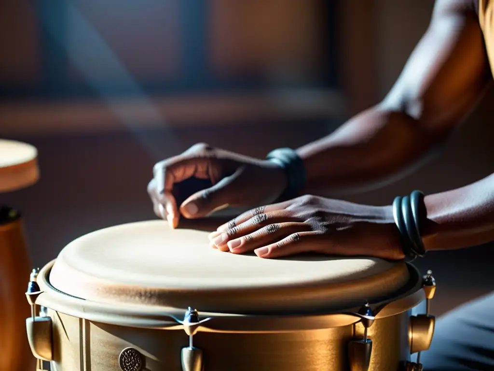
If I'm looking through this camera, how far away is the drum head seen at 214,274 in millimetres?
Close to 957 millimeters.
If I'm looking through this camera, how far away is the stacked bangle seen at 410,222 in millimetres?
Close to 1034 millimeters.
If I'm looking through this camera, how far away is the drum rim seen at 219,318 in millimetres?
Close to 903 millimeters.
If I'm looking through this camera, how far away is the spot at 303,316 in millimetres?
Close to 913 millimeters.
If I'm looking through this camera, how far away is the spot at 196,293 in millimetres?
Close to 918 millimeters.
If I'm looking through this camera, how far away is the spot at 76,252 in millimetres?
Close to 1028 millimeters.
